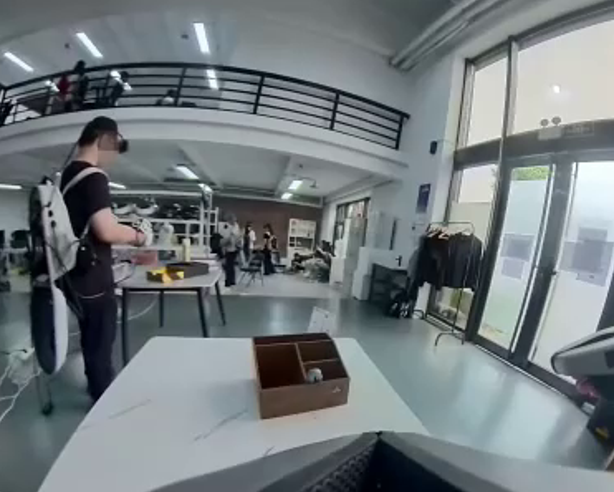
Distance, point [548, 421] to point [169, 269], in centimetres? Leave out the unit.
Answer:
314
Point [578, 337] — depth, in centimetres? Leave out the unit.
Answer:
134
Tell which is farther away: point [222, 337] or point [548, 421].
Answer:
point [222, 337]
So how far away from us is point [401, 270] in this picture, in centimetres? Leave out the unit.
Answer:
380
